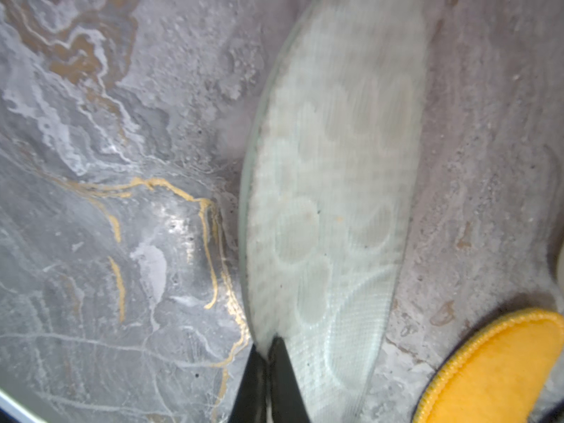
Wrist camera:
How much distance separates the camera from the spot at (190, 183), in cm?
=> 9.3
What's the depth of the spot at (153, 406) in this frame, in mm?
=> 122
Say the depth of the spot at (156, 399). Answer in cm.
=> 12.1
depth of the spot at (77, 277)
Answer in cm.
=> 9.7
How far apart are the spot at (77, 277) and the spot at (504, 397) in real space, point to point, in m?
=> 0.244
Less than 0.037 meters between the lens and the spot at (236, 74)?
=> no
